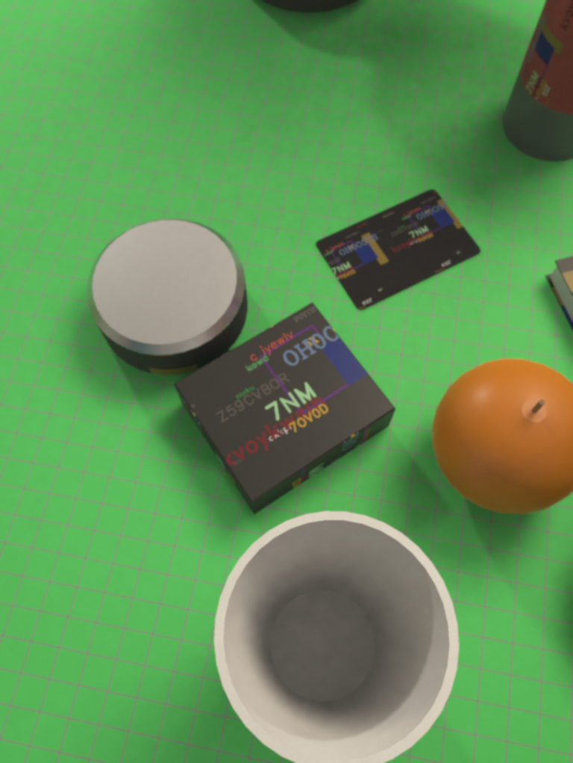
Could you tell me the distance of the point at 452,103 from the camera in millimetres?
456

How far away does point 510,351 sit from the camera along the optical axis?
38.5 centimetres

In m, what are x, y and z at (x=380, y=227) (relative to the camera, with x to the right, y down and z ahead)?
(0.057, -0.094, 0.417)

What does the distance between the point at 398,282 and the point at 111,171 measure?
19.6 cm

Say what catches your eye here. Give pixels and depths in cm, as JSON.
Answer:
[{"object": "cup", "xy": [336, 640], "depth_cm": 32.2}, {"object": "box", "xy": [284, 406], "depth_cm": 34.2}]

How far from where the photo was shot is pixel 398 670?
269 mm

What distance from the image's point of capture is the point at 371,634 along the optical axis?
323 millimetres

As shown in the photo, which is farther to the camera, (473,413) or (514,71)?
(514,71)

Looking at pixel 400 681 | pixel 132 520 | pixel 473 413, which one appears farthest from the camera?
pixel 132 520

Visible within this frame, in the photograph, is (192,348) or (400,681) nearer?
(400,681)

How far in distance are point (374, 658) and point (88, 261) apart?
0.273 meters

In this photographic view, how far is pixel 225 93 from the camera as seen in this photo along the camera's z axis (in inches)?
18.16

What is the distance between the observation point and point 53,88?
0.464 meters

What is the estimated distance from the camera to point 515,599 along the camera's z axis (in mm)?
333

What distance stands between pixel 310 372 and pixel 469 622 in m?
0.144

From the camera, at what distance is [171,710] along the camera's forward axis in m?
0.315

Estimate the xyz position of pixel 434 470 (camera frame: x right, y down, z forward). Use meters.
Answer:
(0.078, 0.047, 0.358)

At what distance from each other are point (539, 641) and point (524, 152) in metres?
0.296
